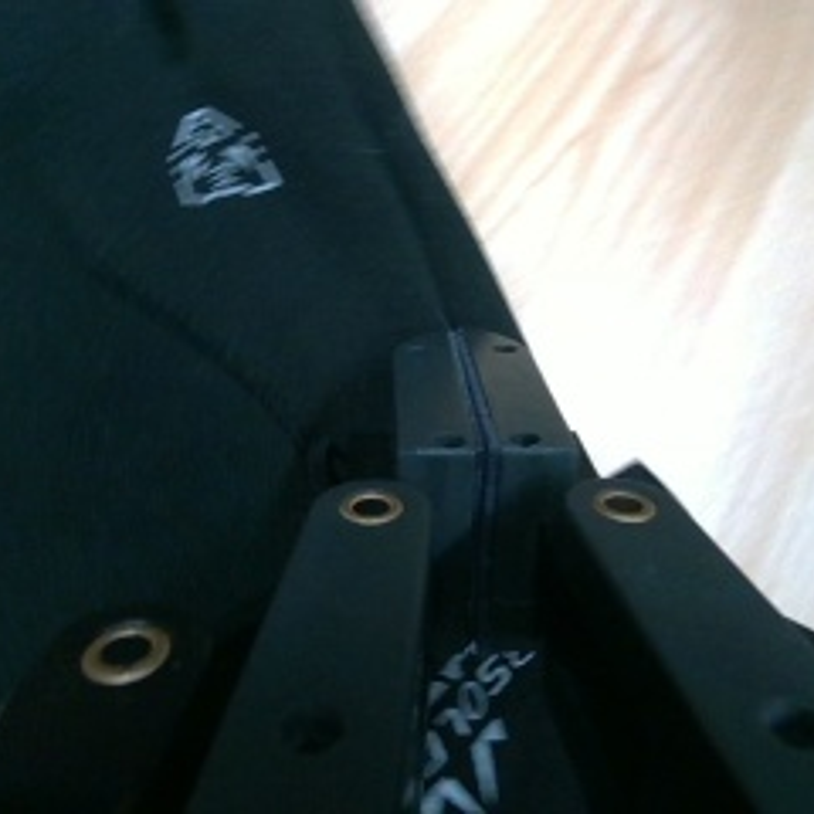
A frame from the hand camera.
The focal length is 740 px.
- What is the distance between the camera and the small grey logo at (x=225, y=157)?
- The camera sees the small grey logo at (x=225, y=157) at a depth of 4.3in.
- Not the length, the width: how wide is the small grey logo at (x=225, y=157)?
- The small grey logo at (x=225, y=157) is approximately 0.6in in width.
